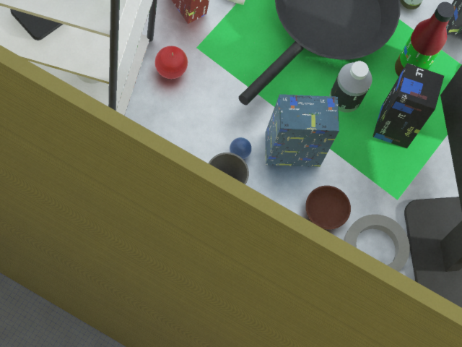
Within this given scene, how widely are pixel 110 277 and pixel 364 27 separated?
26.50 inches

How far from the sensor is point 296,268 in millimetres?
1467

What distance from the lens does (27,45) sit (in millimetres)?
1668

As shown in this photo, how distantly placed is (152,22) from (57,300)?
0.81 metres

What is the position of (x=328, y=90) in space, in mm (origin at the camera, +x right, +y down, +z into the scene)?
(181, -155, 2051)

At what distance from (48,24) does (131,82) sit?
348 millimetres

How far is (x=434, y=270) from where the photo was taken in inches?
76.47

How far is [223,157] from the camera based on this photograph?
1872mm

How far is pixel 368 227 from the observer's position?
1951 mm

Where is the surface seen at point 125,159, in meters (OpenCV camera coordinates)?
(-0.139, -0.019, 1.450)

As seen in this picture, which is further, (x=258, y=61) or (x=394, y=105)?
(x=258, y=61)

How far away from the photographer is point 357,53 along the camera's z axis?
2072mm

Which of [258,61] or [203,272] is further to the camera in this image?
[258,61]

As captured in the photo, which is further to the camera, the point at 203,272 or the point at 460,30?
the point at 460,30

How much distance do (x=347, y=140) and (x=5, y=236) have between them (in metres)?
0.72

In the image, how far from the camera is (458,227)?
186.5 cm

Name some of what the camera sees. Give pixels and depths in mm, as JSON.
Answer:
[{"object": "bottle", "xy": [351, 86], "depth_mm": 1953}]

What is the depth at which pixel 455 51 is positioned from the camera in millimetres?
2110
